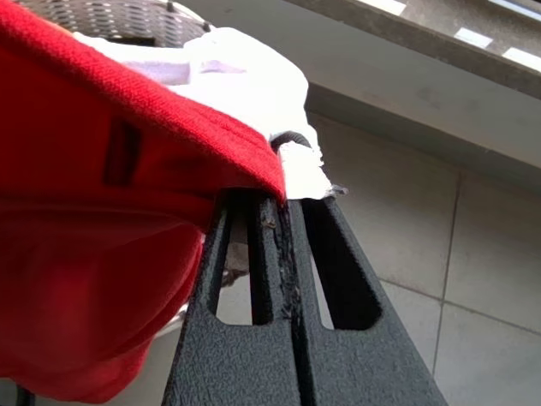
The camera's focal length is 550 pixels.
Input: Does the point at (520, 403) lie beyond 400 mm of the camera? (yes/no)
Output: Yes
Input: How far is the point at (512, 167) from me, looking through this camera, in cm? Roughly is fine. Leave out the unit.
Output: 95
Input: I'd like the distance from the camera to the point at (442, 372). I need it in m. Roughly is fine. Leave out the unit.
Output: 0.86
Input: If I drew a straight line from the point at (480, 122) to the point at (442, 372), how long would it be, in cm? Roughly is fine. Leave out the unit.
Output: 38
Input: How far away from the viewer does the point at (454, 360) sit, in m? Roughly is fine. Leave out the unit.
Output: 0.87
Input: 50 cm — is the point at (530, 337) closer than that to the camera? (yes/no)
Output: No
